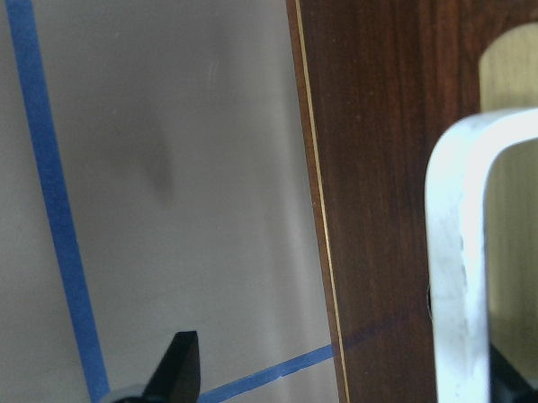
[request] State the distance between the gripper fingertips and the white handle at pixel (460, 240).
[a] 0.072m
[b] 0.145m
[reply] [a]
